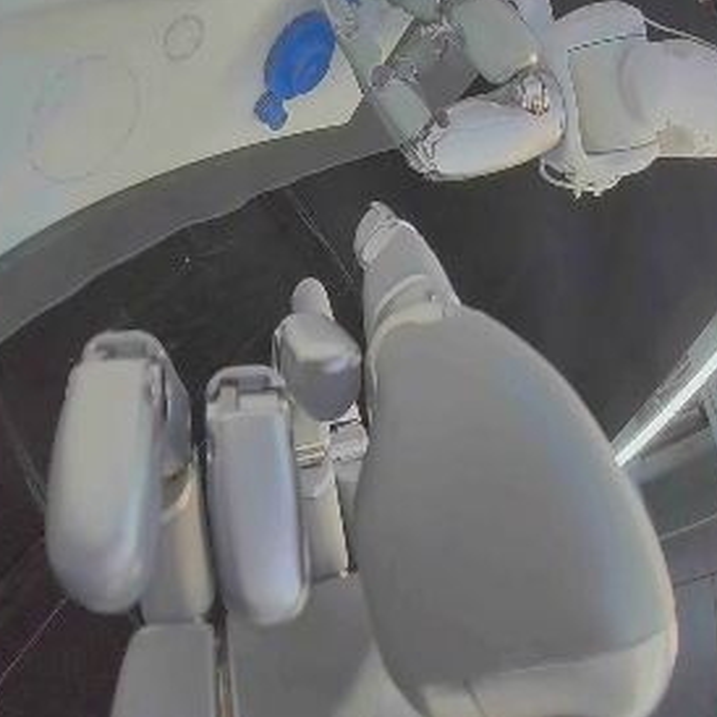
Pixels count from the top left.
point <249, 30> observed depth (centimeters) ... 18
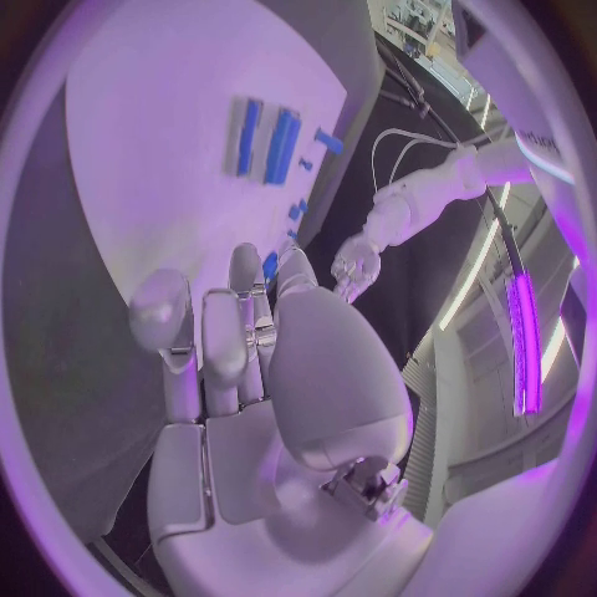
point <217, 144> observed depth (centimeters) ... 10
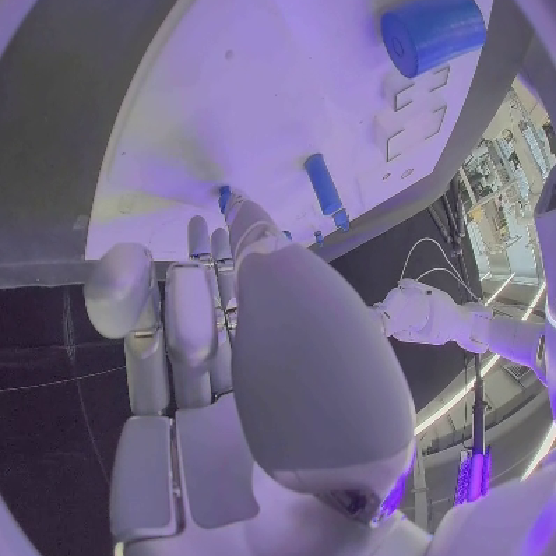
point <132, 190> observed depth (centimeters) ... 10
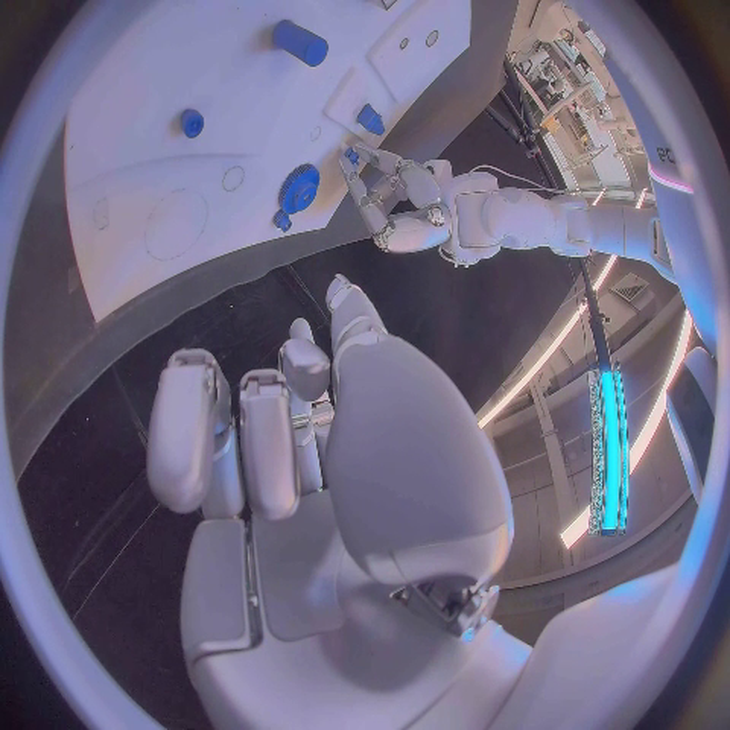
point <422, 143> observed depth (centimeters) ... 37
